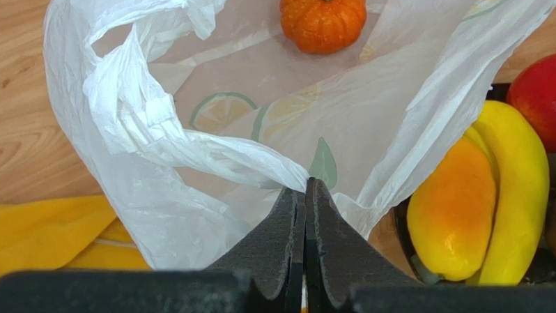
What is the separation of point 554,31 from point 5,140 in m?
0.538

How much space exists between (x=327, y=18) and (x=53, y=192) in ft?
0.938

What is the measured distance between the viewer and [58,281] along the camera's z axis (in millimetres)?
35

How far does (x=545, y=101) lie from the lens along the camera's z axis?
0.327 m

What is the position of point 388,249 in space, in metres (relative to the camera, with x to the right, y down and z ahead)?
(0.095, 0.079, 0.385)

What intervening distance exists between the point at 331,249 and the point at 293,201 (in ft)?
0.113

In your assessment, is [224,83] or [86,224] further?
[224,83]

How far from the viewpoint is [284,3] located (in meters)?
0.411

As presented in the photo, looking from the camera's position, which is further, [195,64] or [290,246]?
[195,64]

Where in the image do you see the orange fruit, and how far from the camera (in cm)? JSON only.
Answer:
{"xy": [324, 10], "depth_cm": 39.4}

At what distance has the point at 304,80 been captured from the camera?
1.407 ft

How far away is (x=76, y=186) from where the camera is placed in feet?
1.353

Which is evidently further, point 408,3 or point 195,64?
point 195,64

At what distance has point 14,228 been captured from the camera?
391 mm

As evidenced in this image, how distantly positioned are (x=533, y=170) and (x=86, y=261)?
35.5 cm

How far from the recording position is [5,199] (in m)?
0.413

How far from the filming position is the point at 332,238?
0.319 ft

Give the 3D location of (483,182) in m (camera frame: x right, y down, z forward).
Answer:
(0.156, 0.020, 0.333)
